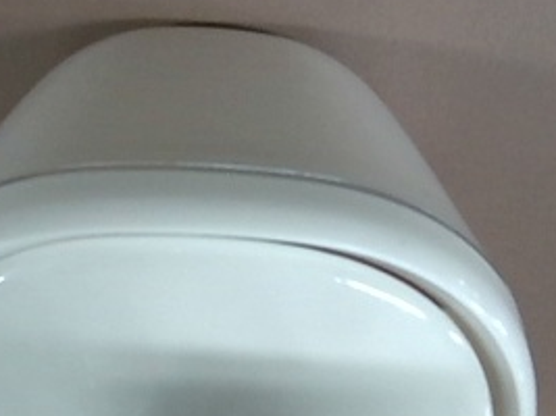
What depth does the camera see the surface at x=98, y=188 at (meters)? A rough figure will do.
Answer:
approximately 0.13 meters
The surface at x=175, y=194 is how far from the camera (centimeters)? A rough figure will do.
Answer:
approximately 13 centimeters
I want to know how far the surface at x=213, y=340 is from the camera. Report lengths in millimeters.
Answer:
approximately 138 millimeters
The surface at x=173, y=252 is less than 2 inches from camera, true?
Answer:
no
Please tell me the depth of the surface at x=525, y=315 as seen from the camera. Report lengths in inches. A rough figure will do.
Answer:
approximately 12 inches
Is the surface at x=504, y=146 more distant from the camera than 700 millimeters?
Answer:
no
